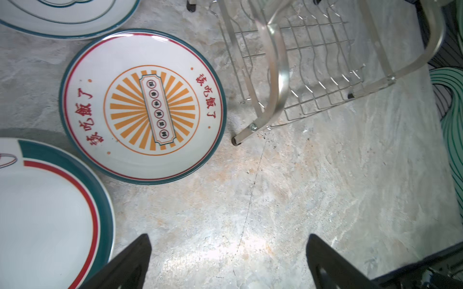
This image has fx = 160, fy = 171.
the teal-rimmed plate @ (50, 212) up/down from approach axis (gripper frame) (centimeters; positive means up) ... -5.7
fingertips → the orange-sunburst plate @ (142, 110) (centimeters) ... 20.6
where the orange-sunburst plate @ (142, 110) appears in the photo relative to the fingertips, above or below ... above
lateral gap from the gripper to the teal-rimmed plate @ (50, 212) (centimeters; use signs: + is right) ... -20.3
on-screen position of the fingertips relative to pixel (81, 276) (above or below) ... above
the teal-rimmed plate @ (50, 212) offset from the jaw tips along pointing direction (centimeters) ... 7.7
